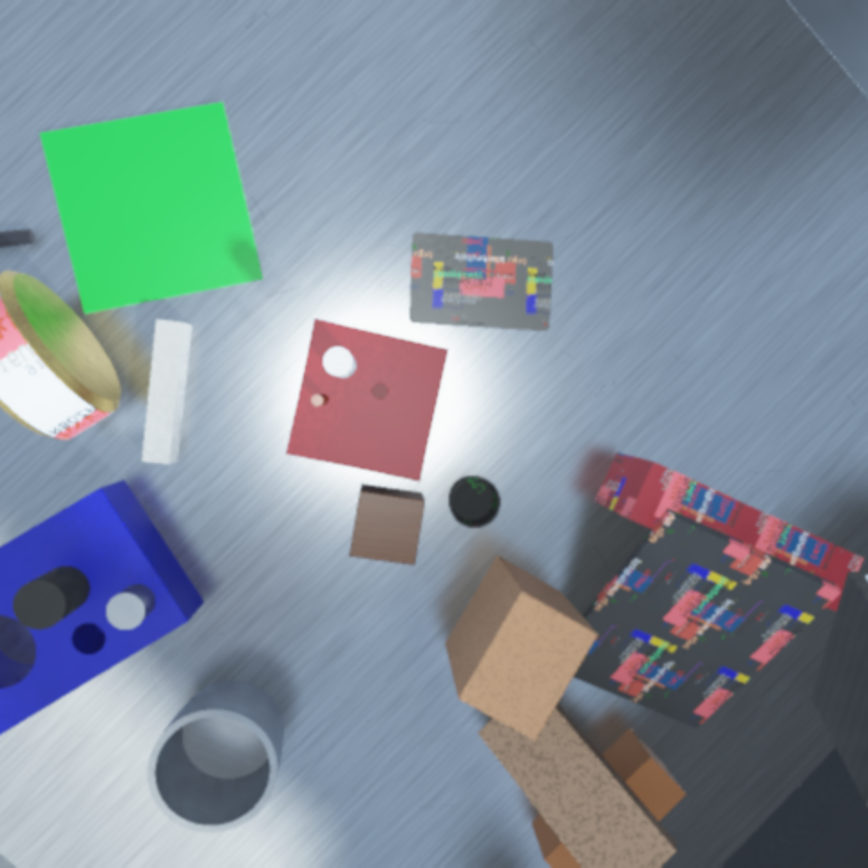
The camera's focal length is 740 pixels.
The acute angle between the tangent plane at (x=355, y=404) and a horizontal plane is 0°.
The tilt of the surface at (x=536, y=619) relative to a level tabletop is 0°.
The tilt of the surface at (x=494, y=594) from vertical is 0°.
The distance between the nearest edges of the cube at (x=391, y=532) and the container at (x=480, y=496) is 15 mm.
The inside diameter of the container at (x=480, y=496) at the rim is 28 mm.
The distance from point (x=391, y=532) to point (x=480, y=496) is 64 mm.
